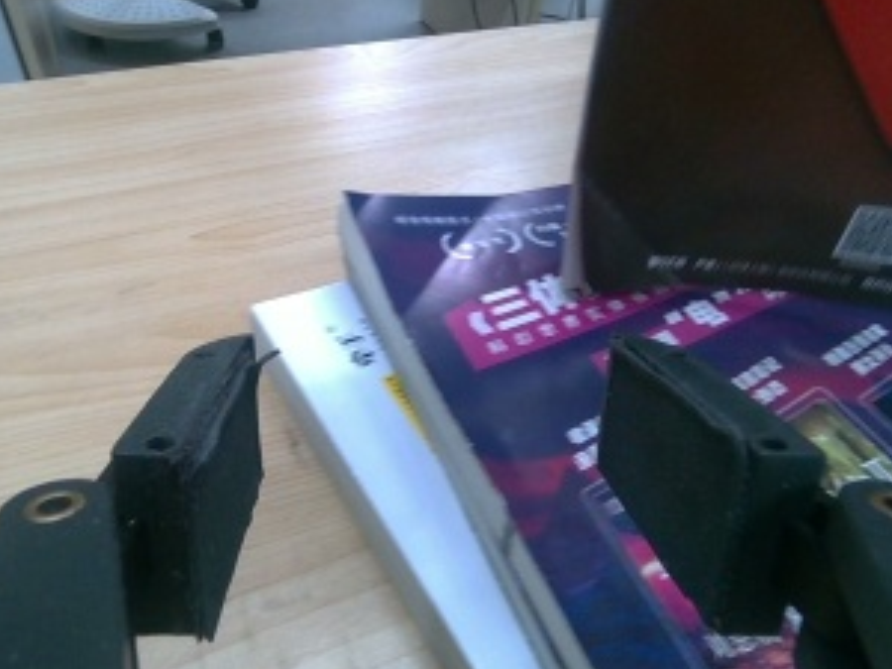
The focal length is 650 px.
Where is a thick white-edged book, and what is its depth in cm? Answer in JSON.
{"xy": [328, 370], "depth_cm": 20.3}
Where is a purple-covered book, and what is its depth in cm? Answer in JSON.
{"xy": [872, 376], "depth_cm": 19.4}
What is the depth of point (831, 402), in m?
0.187
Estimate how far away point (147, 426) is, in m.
0.075
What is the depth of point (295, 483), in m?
0.197
